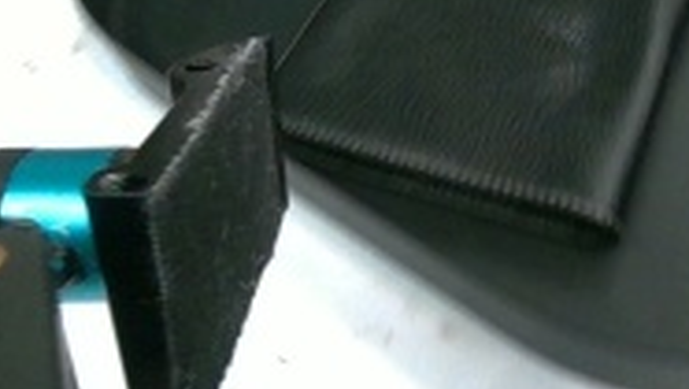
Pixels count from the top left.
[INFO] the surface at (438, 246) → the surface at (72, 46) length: 6 in
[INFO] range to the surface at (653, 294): 8 in
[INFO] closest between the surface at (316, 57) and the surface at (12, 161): The surface at (12, 161)
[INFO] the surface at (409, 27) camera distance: 9 in
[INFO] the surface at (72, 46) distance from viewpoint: 12 in
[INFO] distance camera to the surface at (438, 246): 8 in
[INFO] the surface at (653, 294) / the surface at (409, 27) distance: 4 in
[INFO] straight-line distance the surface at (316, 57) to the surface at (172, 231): 7 in
